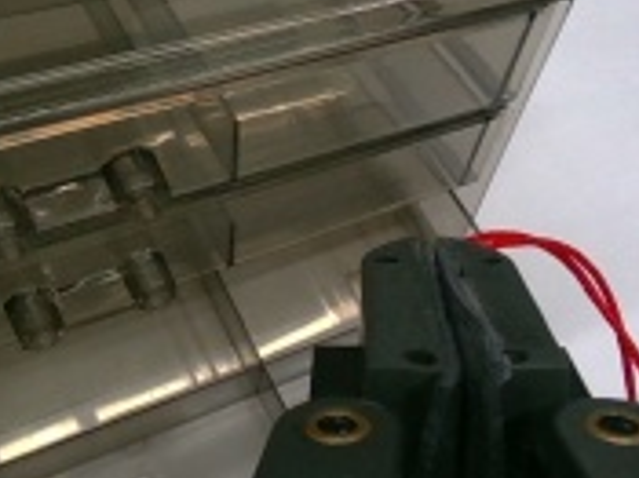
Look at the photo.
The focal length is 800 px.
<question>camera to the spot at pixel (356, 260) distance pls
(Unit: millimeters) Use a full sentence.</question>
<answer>The range from the camera to the spot at pixel (356, 260) is 252 millimeters.</answer>
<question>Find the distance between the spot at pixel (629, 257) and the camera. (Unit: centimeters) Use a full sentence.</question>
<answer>The z-distance from the camera to the spot at pixel (629, 257) is 27.2 centimeters.</answer>
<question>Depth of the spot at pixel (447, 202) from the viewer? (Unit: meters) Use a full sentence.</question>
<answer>The spot at pixel (447, 202) is at a depth of 0.237 meters.</answer>
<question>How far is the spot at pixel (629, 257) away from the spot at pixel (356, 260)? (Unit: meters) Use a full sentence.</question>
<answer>The Euclidean distance from the spot at pixel (629, 257) to the spot at pixel (356, 260) measures 0.099 meters.</answer>
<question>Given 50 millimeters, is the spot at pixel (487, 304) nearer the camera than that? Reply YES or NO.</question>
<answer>NO</answer>
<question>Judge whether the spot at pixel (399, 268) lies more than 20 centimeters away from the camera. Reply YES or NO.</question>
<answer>NO</answer>
